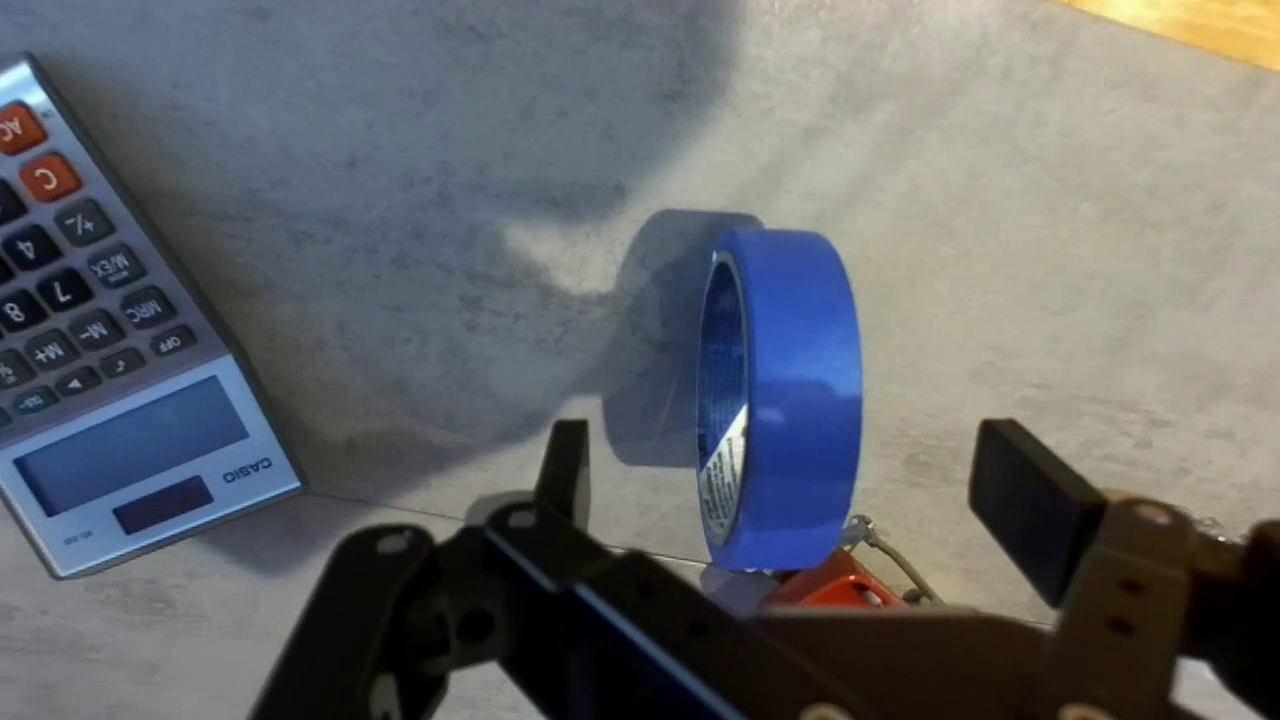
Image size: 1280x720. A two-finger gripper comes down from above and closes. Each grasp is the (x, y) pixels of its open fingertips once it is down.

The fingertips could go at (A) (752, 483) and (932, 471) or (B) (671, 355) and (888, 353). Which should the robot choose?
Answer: B

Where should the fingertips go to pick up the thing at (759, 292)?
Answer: [[681, 406], [870, 408]]

